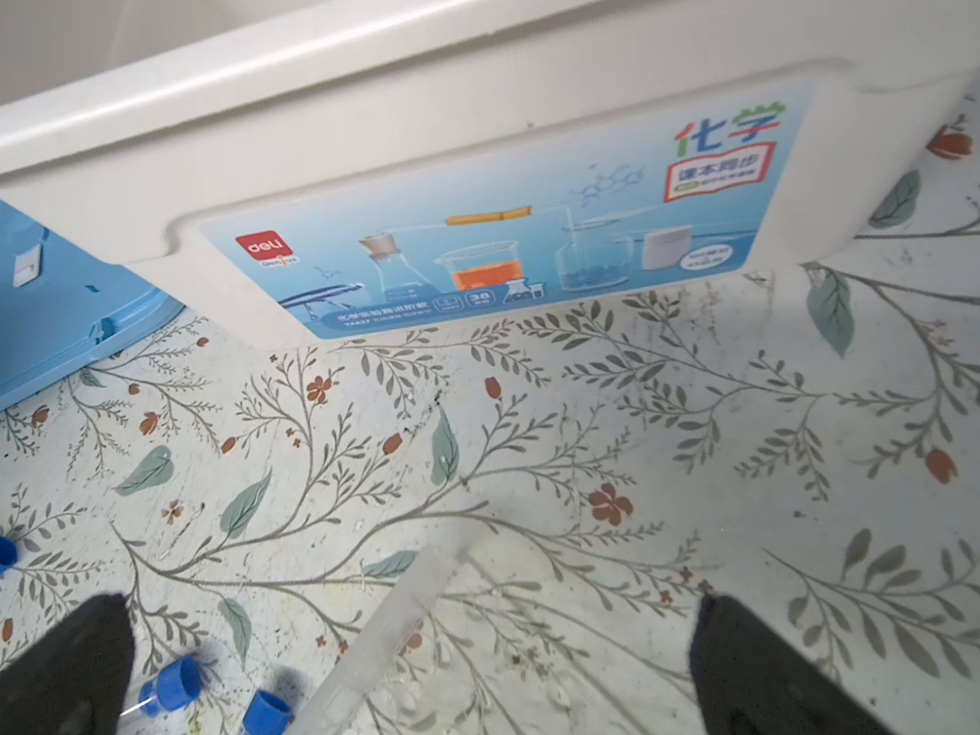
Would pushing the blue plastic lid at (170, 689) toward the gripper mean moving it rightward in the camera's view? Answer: yes
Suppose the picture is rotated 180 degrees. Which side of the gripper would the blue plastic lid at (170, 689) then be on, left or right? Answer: right
